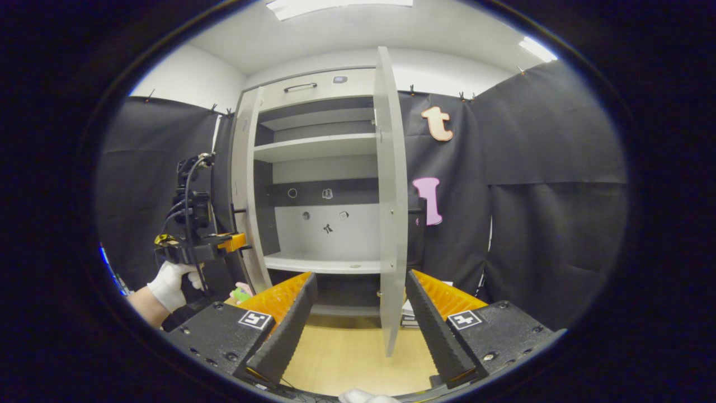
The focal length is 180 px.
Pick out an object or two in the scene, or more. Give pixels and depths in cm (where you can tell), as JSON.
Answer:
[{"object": "floor", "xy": [347, 358]}, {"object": "shoe cabinet", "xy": [313, 151], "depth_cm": 36.9}]

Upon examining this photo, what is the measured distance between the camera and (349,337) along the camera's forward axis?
0.34 metres

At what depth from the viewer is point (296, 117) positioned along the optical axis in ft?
1.20

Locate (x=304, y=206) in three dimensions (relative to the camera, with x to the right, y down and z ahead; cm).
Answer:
(-14.5, 0.3, 45.4)

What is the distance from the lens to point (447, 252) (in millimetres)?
472

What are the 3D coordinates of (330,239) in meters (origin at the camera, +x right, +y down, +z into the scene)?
(-0.077, 0.102, 0.463)

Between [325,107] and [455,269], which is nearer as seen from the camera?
[325,107]

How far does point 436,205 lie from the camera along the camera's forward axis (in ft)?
1.48

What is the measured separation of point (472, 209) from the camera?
45.2 centimetres

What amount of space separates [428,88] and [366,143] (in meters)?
0.37

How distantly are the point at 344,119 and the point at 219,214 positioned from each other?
56.4 centimetres

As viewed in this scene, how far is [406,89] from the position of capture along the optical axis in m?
0.43

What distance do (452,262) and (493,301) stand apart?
26.3 centimetres

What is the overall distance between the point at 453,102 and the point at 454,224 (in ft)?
1.43

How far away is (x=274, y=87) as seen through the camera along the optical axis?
29.7 centimetres

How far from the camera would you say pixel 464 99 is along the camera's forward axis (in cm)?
41.8
